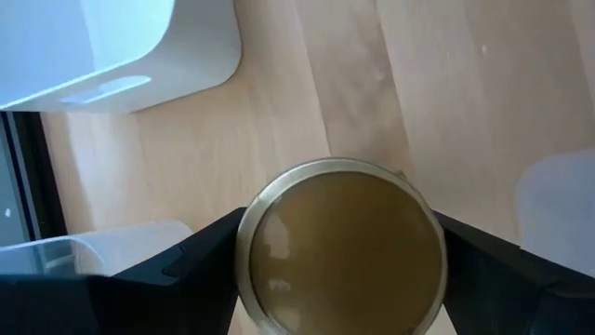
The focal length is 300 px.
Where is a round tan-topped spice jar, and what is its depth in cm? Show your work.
Position in the image: (341, 251)
Opposite edges: (237, 246), (444, 246)
Apparent size = 444 − 237 = 207 px
Actual size ≈ 5.6 cm
Depth = focal length × actual size / apparent size = 300 × 5.6 / 207 = 8.1 cm
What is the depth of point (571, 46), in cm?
15.4
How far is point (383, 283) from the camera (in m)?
0.08
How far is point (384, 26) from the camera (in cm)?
17.7
